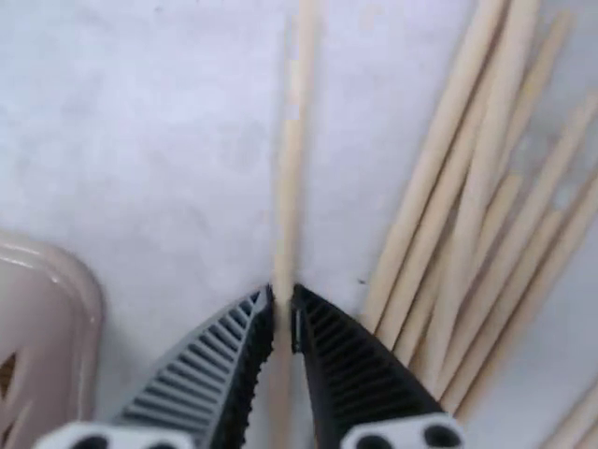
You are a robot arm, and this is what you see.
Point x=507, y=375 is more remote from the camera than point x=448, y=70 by 2.7 cm.
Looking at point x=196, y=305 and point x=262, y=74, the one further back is point x=196, y=305.
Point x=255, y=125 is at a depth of 11.8 cm.
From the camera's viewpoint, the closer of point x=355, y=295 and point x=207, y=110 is point x=207, y=110.
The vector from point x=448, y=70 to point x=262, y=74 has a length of 5.0 cm.
